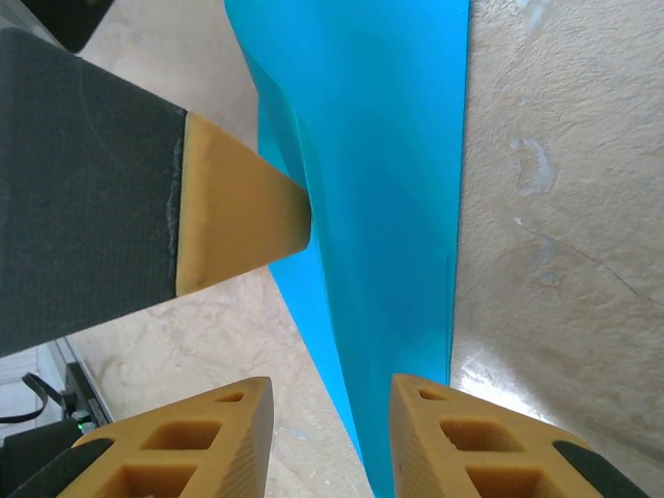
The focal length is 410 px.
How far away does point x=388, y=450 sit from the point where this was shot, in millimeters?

The depth is 129 mm.

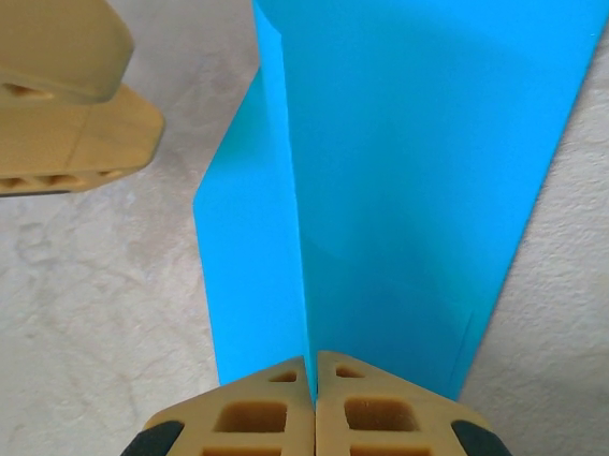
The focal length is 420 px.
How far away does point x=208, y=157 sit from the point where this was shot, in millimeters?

The depth is 151 mm.

